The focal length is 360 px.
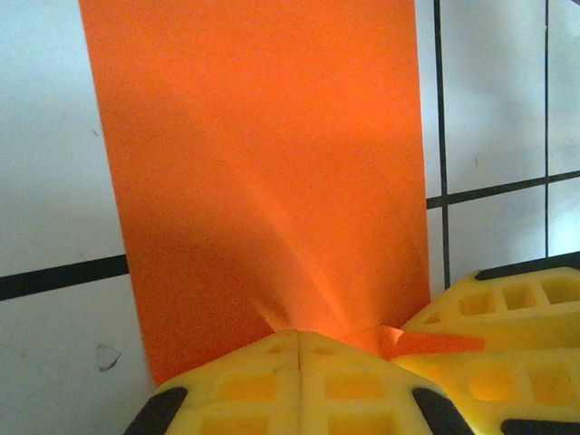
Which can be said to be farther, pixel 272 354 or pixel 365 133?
pixel 365 133

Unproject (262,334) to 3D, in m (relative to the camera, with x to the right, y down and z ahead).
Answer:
(-0.007, 0.029, 0.090)

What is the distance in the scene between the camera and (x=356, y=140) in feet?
0.347

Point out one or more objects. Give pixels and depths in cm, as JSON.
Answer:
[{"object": "paper", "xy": [263, 163], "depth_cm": 8.8}]

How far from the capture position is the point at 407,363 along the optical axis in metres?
0.106

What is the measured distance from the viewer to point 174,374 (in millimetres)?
77

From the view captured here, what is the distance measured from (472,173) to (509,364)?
8.1cm

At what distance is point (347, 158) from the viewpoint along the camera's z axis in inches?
4.10

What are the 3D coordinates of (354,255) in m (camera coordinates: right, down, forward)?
(0.020, 0.011, 0.108)

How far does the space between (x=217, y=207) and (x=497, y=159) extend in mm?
136

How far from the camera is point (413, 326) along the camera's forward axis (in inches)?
4.61

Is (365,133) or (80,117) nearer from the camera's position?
(80,117)

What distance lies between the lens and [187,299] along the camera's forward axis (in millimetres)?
78

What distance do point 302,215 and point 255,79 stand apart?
36mm

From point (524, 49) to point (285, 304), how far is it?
171mm

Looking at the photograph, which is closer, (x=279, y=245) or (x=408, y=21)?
(x=279, y=245)

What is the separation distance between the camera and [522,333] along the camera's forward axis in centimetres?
10.1

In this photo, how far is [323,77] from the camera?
0.319 feet
